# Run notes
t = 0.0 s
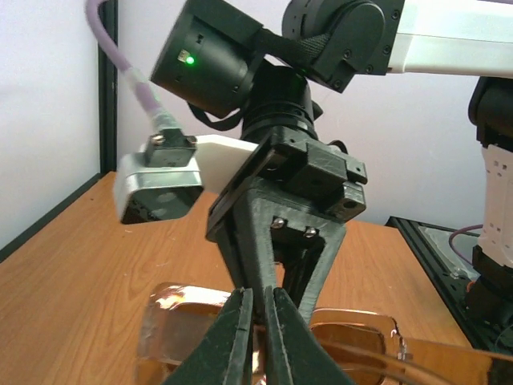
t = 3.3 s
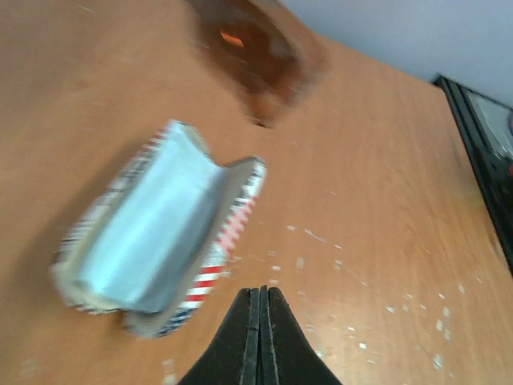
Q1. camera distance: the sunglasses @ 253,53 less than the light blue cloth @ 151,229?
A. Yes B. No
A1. A.

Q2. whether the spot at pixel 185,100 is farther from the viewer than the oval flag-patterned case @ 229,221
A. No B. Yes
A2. B.

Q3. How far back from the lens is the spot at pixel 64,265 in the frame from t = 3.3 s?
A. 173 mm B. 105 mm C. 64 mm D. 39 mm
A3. A.

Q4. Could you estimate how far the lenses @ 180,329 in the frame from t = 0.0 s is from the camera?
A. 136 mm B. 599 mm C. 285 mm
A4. A.

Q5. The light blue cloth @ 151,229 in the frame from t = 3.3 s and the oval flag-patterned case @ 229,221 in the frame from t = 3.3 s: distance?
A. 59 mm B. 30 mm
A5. A.

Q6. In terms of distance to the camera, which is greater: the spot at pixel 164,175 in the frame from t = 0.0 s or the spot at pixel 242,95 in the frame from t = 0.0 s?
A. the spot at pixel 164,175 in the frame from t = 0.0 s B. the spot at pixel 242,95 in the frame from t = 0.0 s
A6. B.

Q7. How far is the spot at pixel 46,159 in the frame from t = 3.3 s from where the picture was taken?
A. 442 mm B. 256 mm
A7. B.

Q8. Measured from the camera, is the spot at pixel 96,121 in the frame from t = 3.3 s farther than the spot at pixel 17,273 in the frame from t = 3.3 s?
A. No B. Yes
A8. B.

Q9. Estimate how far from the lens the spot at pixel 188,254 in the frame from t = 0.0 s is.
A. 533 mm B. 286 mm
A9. A.

